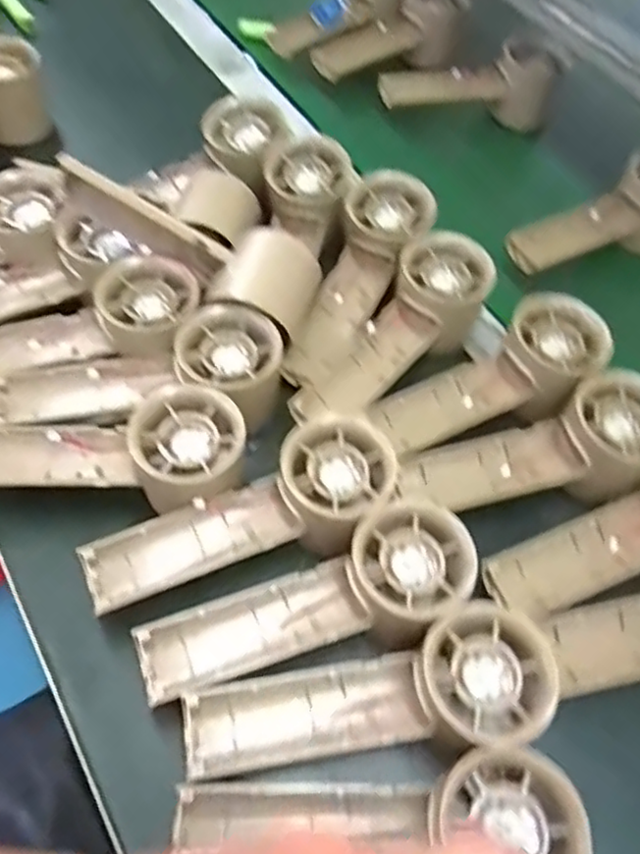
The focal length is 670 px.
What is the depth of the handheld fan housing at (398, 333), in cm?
39.9
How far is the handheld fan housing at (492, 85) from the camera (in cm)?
58.3
